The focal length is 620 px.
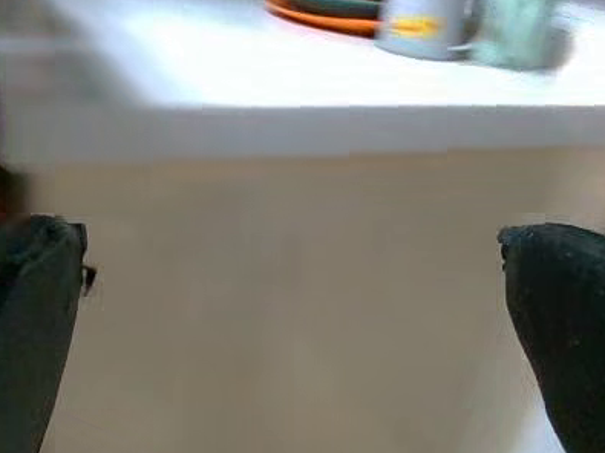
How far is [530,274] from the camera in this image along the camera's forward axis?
95 mm

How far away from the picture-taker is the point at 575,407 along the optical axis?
0.085 m

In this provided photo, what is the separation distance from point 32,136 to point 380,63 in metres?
0.341

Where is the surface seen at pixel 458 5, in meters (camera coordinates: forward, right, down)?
(0.617, 0.155, -0.220)

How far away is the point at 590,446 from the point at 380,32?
0.597m

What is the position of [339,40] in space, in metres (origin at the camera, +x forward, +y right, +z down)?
(0.653, 0.039, -0.198)

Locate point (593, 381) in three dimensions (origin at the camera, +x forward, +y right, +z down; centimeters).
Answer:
(8.1, 3.6, 1.9)

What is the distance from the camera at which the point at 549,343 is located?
91 mm

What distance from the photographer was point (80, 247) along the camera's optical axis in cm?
9.5

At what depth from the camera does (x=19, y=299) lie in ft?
0.236

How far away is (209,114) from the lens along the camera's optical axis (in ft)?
1.280

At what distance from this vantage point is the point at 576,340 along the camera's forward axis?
84 mm

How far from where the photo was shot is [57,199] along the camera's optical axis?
36.9cm

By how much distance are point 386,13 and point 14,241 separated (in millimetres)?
592

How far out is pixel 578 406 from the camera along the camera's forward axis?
8.5 cm
